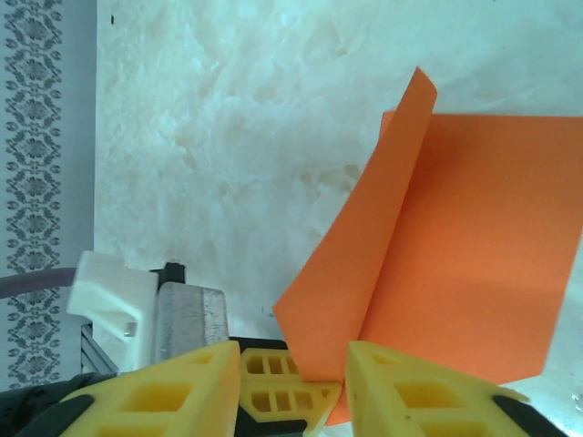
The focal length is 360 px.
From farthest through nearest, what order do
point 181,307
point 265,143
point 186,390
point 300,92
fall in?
point 265,143 → point 300,92 → point 181,307 → point 186,390

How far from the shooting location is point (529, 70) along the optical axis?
0.14 meters

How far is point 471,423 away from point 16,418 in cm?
18.3

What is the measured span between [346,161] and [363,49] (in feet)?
0.20

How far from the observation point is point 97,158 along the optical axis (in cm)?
54.0

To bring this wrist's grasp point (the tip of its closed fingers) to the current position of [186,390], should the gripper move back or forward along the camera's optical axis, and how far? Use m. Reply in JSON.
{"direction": "back", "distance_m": 0.024}

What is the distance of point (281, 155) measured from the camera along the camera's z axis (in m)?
0.25

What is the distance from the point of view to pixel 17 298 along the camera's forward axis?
1.853 ft

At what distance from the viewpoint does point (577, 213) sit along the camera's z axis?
0.13 m

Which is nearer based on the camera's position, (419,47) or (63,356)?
(419,47)

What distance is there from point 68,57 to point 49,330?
448 millimetres

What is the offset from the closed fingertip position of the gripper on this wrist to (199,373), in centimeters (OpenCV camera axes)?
(-1.9, -0.5, -2.2)

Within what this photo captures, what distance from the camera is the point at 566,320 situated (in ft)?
0.45

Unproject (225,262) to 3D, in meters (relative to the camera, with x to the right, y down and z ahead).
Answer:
(-0.055, 0.034, 0.298)

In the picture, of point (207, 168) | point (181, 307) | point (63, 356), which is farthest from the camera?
point (63, 356)

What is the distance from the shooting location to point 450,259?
164 millimetres

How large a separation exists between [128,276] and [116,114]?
0.42 metres

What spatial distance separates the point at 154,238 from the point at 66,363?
1.303 ft

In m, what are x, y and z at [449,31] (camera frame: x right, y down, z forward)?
(0.073, -0.089, 0.165)

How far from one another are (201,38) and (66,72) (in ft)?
1.25

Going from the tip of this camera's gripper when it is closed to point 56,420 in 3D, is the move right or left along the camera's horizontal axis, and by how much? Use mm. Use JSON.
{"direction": "left", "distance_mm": 38}

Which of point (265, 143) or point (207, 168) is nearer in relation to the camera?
point (265, 143)

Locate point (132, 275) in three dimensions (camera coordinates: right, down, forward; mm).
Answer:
(-60, 20, 135)

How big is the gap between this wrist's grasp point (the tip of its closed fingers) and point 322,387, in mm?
107

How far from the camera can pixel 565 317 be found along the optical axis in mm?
136

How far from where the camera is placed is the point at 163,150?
0.38m
